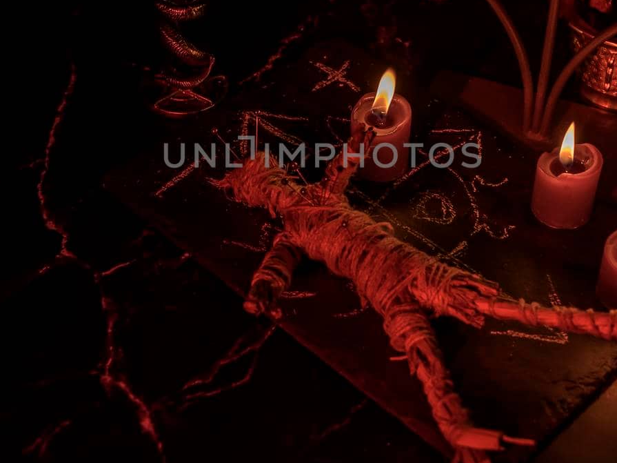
Query: Would you mind estimating how wide the red pillar candle at (385, 131) is (mm)? Leave out the unit.
Result: 36
Query: distance from camera to the voodoo doll (mm)? Leave out the unit.
Result: 807
Query: Depth reading at the red pillar candle at (385, 131) (mm)? Leave out the unit.
Result: 895
